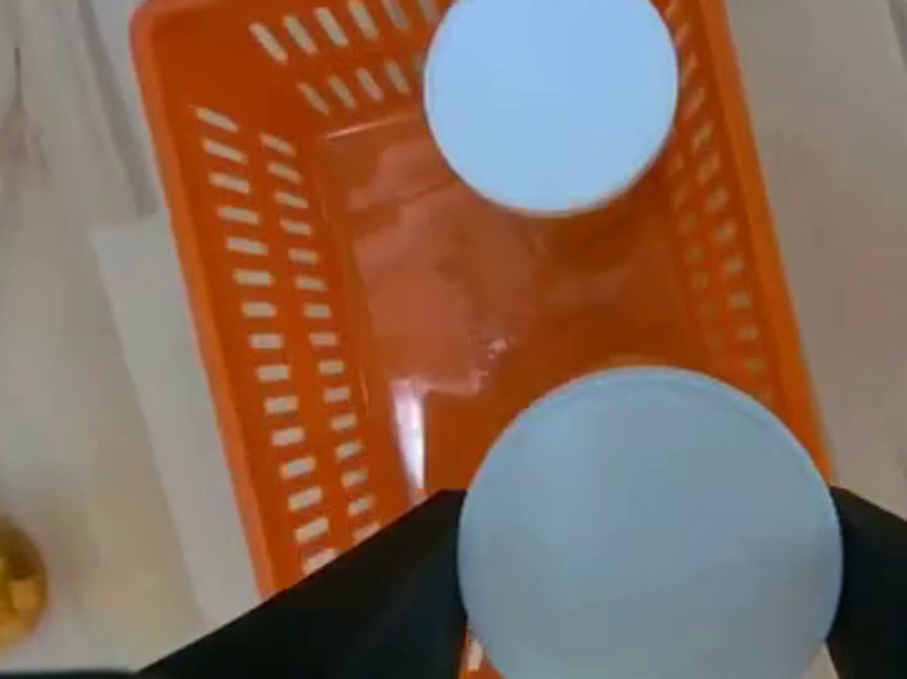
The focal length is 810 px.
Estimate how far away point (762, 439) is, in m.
0.092
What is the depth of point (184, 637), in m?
0.221
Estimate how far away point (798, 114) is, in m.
0.208
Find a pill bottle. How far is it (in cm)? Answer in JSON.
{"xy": [647, 552], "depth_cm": 9.3}
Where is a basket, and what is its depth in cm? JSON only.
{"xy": [311, 357], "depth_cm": 19.0}
